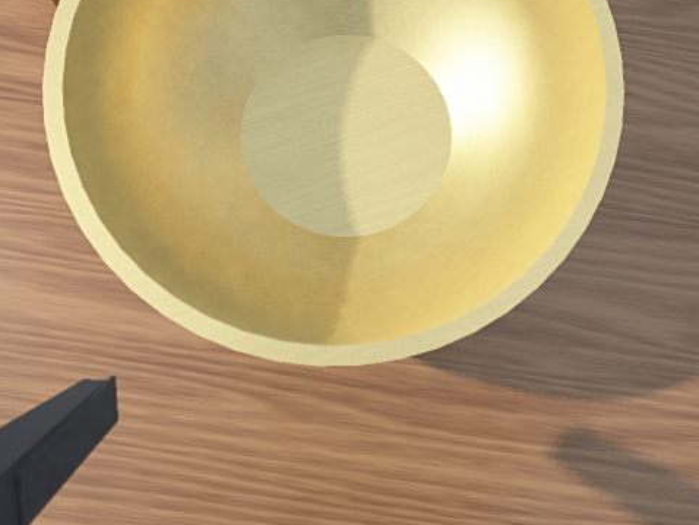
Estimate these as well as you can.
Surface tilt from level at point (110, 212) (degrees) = 83
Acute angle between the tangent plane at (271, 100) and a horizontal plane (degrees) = 0
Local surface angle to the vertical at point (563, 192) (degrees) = 15
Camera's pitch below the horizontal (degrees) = 83
